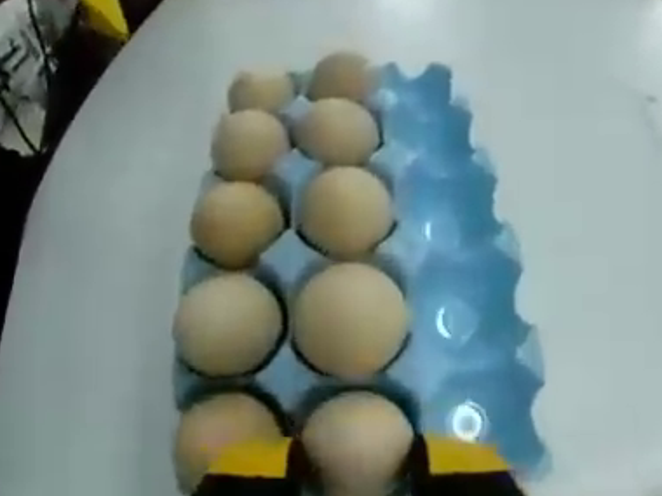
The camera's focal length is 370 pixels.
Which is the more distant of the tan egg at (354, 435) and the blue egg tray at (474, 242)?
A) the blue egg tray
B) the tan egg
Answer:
A
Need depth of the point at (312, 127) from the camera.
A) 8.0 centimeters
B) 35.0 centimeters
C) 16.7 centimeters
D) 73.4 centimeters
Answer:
C
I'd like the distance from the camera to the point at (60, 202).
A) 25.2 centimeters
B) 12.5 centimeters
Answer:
A
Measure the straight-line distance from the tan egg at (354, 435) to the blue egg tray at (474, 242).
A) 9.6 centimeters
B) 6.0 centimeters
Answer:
A
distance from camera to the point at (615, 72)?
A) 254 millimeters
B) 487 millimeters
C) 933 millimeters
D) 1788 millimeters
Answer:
A
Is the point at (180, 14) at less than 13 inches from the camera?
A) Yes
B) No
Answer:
B
